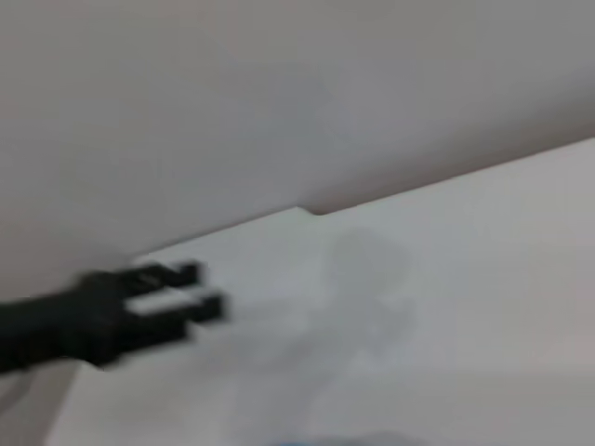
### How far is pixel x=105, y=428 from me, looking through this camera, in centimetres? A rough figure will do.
Approximately 66 cm.

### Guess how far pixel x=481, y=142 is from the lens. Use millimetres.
Approximately 461 mm.

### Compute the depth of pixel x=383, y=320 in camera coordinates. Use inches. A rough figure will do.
Approximately 17 in.

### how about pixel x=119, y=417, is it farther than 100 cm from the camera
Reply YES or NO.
NO.

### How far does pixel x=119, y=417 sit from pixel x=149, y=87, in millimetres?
Approximately 388 mm.

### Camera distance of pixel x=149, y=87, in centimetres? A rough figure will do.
Approximately 50 cm.

